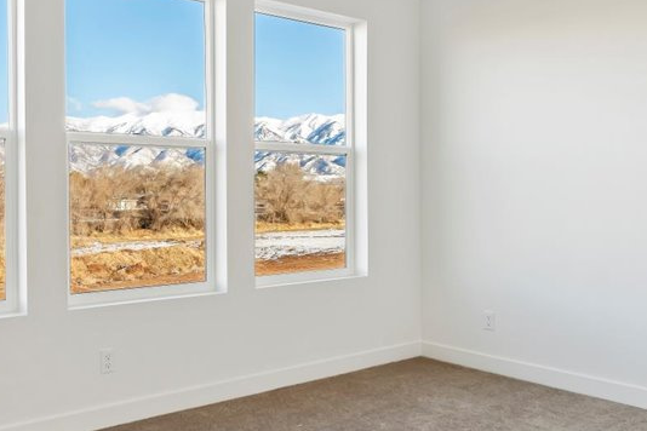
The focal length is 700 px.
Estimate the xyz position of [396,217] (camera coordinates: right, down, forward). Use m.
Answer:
(0.52, 0.01, 5.05)

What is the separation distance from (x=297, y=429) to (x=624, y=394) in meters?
1.92

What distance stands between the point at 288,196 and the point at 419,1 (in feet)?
5.91

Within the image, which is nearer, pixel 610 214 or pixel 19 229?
pixel 19 229

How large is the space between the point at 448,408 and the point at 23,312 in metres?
2.32

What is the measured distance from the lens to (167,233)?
399 cm

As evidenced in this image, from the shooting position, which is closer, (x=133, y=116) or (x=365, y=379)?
(x=133, y=116)

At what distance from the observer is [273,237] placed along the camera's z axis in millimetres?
4524

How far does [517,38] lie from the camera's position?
457 centimetres

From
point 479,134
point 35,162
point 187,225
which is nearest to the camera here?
point 35,162

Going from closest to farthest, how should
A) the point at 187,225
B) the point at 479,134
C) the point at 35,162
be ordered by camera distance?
the point at 35,162 < the point at 187,225 < the point at 479,134

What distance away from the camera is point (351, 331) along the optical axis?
4.79m

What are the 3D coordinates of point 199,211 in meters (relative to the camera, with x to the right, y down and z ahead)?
(-0.75, -0.03, 4.13)

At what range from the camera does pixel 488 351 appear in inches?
188

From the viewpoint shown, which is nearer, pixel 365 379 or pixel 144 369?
pixel 144 369

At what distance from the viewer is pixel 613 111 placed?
414 cm

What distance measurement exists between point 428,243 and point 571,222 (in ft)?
3.65

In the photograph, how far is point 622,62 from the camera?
409 centimetres

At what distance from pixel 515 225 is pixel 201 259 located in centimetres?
204

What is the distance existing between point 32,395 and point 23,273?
0.60m

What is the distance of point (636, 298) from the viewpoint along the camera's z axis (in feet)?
13.3

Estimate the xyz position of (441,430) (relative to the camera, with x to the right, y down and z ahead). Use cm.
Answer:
(59, 109, 361)

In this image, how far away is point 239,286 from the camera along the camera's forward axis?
4.16 m
